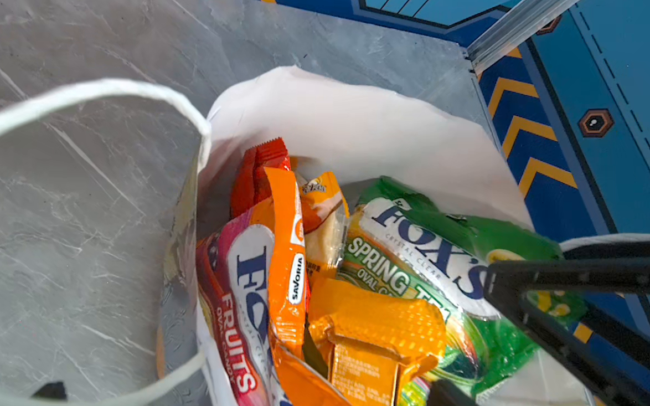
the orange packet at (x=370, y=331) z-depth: 21.4 centimetres
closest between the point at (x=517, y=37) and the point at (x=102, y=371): The point at (x=102, y=371)
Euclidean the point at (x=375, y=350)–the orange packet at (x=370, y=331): 0.9 centimetres
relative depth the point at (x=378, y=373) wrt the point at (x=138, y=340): -11.9 centimetres
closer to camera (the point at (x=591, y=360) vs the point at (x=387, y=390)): The point at (x=591, y=360)
